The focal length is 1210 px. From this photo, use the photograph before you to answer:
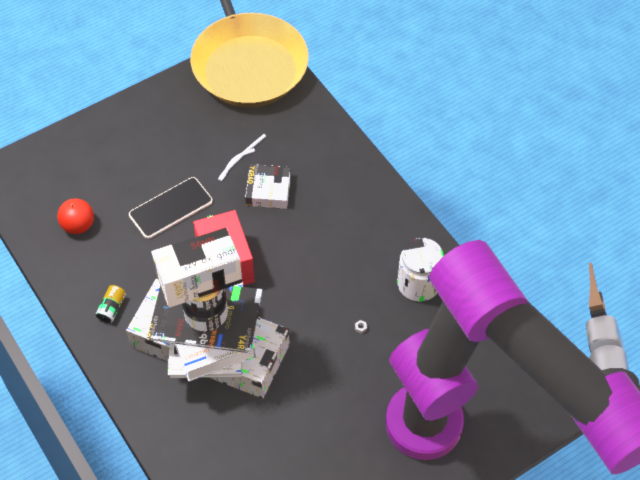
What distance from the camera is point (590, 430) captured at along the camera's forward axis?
5.581 feet

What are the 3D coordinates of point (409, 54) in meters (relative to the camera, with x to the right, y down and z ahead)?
(0.272, -0.564, 3.678)

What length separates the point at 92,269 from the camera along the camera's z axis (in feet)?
7.34

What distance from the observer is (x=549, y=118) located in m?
3.55

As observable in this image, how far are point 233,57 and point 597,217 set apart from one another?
4.316 ft

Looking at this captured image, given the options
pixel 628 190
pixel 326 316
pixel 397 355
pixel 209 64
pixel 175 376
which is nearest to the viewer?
pixel 397 355

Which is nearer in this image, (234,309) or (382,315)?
(234,309)

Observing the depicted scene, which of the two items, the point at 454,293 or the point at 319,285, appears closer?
the point at 454,293

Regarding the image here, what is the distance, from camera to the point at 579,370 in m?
1.69

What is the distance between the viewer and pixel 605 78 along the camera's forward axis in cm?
363.1

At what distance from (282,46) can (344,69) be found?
1135mm

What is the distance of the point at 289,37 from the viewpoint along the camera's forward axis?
251.0cm

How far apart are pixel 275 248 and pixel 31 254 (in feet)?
1.49

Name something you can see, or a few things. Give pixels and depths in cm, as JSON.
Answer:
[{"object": "battery", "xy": [110, 304], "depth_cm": 216.0}]

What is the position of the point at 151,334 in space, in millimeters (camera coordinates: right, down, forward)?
(-282, 158, 2027)

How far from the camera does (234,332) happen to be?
2.03 m

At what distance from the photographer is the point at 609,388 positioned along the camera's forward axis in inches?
66.70

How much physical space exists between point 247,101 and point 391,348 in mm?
621
